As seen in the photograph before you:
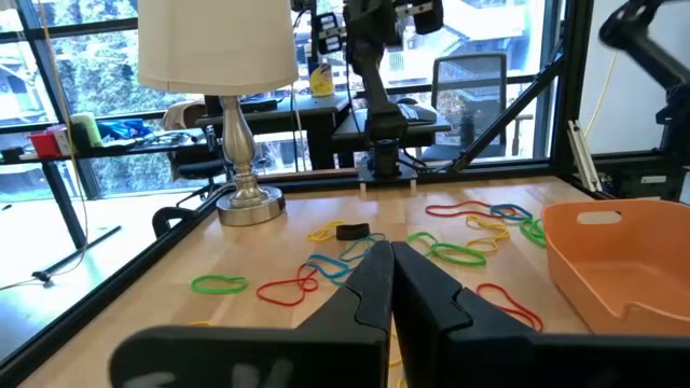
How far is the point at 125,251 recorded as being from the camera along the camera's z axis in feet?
8.973

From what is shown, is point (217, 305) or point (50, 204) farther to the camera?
point (50, 204)

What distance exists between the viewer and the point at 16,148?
2232 mm

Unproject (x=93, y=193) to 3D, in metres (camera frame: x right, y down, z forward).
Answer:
(-2.725, -0.044, 3.696)

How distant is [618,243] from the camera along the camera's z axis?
397mm

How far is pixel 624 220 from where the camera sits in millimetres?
390

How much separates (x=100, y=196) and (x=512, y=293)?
14.576ft

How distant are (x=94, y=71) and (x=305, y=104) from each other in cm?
303.9

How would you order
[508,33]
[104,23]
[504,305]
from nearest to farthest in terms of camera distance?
1. [504,305]
2. [508,33]
3. [104,23]

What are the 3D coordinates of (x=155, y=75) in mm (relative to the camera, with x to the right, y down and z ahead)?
(-276, -174, 496)

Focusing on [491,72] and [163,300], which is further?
[491,72]

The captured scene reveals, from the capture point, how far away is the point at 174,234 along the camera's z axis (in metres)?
0.589

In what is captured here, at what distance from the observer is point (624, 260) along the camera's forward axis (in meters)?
0.399

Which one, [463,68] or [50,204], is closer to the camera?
[463,68]

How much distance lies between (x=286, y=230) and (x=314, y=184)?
200 mm

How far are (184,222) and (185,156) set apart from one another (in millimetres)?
2520

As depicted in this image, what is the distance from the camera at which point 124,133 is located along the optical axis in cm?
236.5

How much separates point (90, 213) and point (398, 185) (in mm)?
3929

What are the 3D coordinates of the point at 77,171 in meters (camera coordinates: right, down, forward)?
(-2.686, -0.254, 3.423)

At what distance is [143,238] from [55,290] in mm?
739

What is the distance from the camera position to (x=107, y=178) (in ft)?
11.921

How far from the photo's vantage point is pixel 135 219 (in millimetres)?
3368

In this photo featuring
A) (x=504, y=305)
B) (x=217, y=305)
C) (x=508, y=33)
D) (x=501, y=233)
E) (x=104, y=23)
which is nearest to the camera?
(x=504, y=305)
